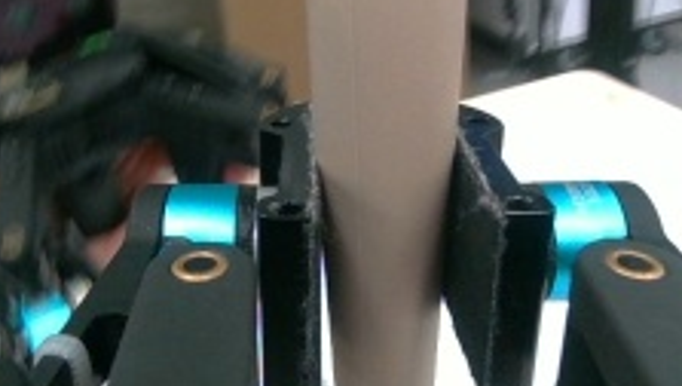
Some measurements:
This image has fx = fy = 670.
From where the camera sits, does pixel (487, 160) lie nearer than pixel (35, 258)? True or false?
true
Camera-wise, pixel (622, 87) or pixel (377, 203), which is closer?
pixel (377, 203)
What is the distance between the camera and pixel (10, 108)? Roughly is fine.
~7 inches
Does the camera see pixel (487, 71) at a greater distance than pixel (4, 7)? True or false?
true
